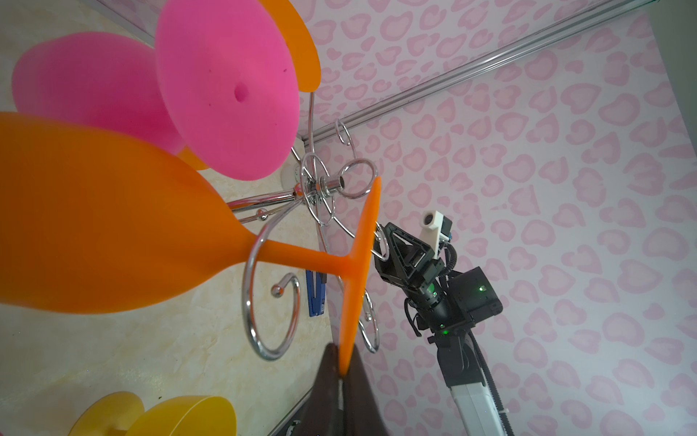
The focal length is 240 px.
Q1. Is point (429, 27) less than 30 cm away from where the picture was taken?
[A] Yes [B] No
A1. [B] No

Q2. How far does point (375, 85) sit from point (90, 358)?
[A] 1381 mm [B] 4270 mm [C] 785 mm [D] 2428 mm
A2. [C] 785 mm

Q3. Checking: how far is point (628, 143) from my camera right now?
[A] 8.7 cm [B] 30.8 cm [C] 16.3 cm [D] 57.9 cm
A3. [D] 57.9 cm

